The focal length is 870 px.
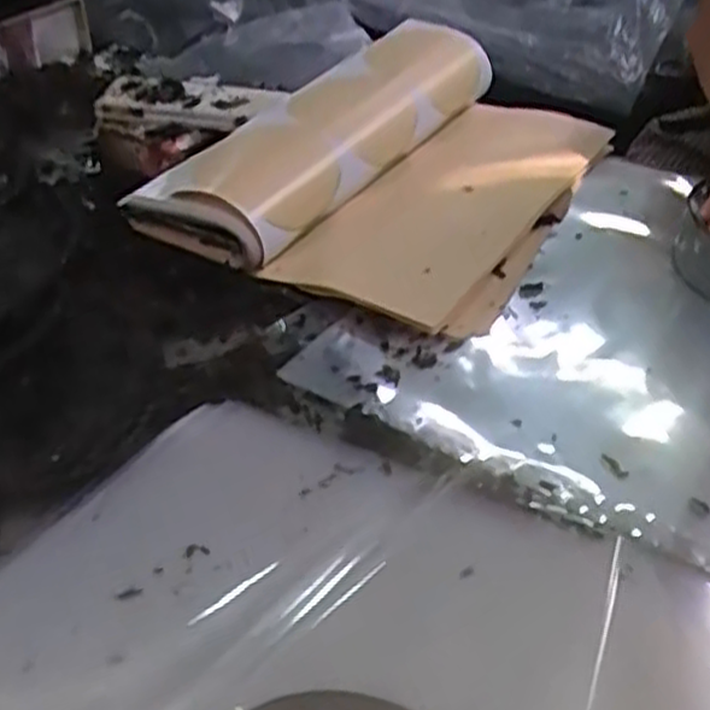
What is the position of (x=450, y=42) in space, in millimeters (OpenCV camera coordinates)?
(117, -384, 1063)

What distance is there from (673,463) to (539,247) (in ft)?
0.963

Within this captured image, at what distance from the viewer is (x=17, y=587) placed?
0.535 meters

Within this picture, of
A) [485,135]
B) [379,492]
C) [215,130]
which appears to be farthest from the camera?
[485,135]

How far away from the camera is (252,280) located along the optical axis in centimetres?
79.7

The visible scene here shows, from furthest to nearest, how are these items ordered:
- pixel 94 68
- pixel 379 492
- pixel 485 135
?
pixel 94 68, pixel 485 135, pixel 379 492

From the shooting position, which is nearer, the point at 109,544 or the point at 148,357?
the point at 109,544

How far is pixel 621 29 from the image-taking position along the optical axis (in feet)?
5.951

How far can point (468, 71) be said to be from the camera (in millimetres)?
1070

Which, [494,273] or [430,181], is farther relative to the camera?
[430,181]

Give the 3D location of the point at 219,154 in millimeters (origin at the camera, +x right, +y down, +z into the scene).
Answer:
(-134, -199, 863)

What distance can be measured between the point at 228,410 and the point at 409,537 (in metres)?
0.210

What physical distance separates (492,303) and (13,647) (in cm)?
48.0

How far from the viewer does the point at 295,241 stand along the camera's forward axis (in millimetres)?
836

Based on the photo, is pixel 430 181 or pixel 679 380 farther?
pixel 430 181

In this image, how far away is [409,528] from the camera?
1.722 feet

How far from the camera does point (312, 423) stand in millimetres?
673

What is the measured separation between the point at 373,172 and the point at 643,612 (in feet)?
1.816

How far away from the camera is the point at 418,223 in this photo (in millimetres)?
873

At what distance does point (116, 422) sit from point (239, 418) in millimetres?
93

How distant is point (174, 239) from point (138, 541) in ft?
1.227

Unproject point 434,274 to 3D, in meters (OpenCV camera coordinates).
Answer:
(0.074, -0.075, 0.802)

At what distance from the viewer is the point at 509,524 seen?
57.8 centimetres
